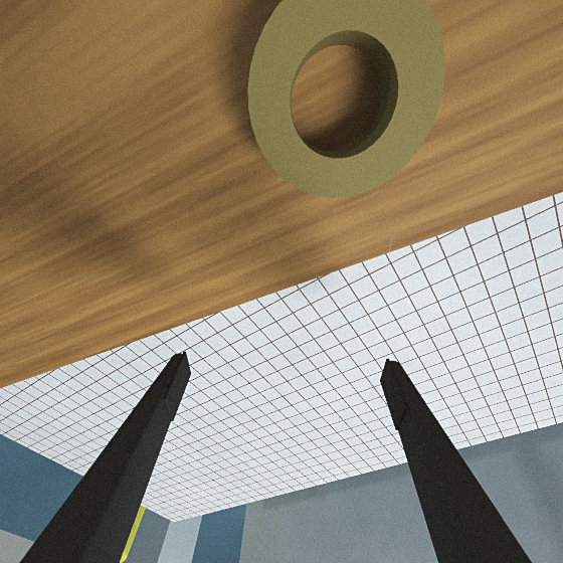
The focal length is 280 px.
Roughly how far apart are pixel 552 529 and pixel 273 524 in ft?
0.994

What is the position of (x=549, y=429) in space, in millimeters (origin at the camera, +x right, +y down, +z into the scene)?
(278, 154, 288)

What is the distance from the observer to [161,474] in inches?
9.94

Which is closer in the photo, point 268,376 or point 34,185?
point 34,185

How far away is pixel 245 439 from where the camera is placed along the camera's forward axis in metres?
0.217

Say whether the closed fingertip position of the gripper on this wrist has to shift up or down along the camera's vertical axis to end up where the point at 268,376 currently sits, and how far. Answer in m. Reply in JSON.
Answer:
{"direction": "down", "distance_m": 0.028}

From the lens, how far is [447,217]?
0.119m

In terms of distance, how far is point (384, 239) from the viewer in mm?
125

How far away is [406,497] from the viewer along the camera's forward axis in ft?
1.033

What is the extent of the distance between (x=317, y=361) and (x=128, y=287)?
0.114m

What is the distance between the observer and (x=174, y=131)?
0.107m

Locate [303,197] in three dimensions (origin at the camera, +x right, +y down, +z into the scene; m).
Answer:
(0.009, -0.036, 0.117)

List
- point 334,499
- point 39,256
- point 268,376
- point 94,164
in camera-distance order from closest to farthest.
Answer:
point 94,164 → point 39,256 → point 268,376 → point 334,499

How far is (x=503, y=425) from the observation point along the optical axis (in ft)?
0.632

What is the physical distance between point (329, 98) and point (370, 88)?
0.014 m

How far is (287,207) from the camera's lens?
0.393 feet

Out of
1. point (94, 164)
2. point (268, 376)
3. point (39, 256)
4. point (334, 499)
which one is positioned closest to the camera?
point (94, 164)

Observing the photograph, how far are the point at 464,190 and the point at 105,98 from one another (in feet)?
0.470

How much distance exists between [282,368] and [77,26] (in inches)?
6.87

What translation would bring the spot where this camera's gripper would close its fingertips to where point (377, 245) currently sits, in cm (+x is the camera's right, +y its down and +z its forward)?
(4.3, -5.0, 1.8)

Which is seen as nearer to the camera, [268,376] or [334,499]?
[268,376]

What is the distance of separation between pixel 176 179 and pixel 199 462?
0.236 metres

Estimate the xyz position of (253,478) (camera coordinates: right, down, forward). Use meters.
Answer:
(-0.025, 0.176, 0.248)

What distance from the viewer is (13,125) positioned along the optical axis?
0.354ft

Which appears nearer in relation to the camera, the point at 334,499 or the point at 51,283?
the point at 51,283

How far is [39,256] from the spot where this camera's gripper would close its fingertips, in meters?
0.134

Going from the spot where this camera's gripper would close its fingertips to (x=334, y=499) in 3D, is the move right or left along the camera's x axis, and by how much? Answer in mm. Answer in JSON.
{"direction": "right", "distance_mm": 66}
